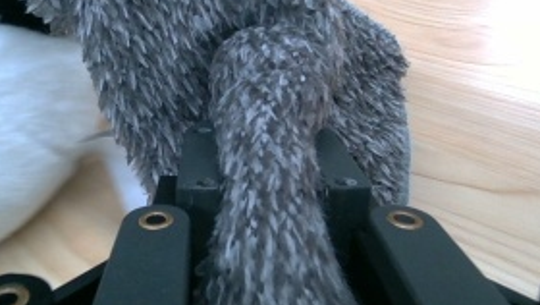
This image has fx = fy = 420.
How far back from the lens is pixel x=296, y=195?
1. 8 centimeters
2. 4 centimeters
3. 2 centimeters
1
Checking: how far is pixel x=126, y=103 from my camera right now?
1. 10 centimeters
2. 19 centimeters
1
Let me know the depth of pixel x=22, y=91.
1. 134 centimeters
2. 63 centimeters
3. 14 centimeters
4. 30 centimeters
3
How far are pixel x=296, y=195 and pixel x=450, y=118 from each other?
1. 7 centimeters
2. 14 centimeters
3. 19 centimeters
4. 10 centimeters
2
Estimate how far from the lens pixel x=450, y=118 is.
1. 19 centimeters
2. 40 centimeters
1
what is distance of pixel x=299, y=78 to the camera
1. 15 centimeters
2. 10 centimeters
2
